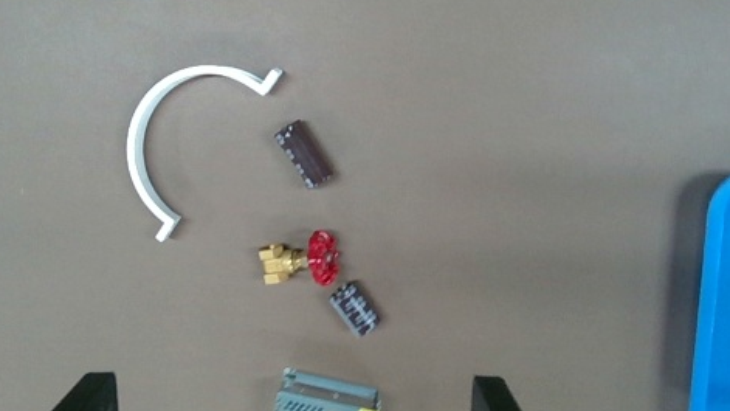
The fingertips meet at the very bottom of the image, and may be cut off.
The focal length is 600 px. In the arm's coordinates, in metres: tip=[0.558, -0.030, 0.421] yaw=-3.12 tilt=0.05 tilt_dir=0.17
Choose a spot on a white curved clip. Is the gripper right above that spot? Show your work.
White curved clip: at (208, 70)
Where the gripper would land: (344, 203)
Offset right in the picture ≈ -0.122 m
Offset up in the picture ≈ 0.129 m
Picture right, in the arm's axes = (cos(yaw), sin(yaw)) = (cos(-3.12), sin(-3.12)) = (-1.000, -0.022)
Picture up, in the arm's axes = (-sin(yaw), cos(yaw)) = (0.022, -1.000)
Move = offset right × picture right + offset up × picture up = -0.122 × (-1.000, -0.022) + 0.129 × (0.022, -1.000) = (0.125, -0.126) m
Goal = tip + move = (0.558, -0.030) + (0.125, -0.126) = (0.683, -0.156) m
Distance to move = √(0.125² + (-0.126)²) = 0.177 m
Lined up (within 0.02 m)? 0.177 ≥ 0.02, so no
